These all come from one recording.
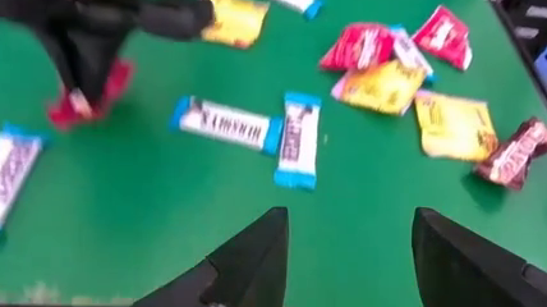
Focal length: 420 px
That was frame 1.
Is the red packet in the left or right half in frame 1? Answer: Right
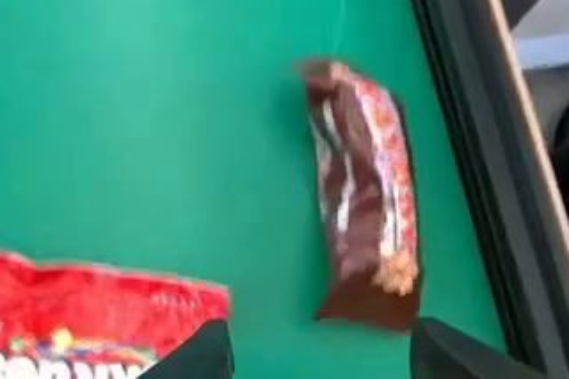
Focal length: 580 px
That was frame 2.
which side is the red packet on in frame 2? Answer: Left
